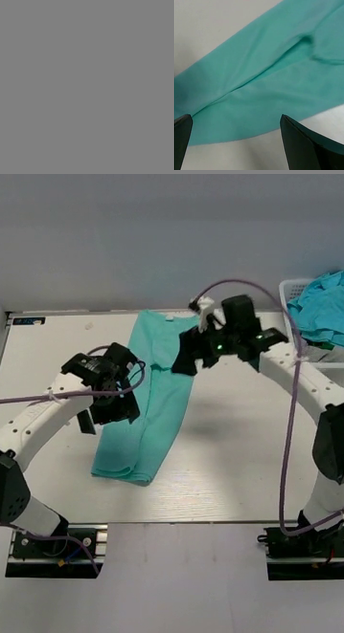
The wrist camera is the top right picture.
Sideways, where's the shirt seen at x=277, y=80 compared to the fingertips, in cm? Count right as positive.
7.2

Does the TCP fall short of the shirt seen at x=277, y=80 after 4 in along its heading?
Yes.

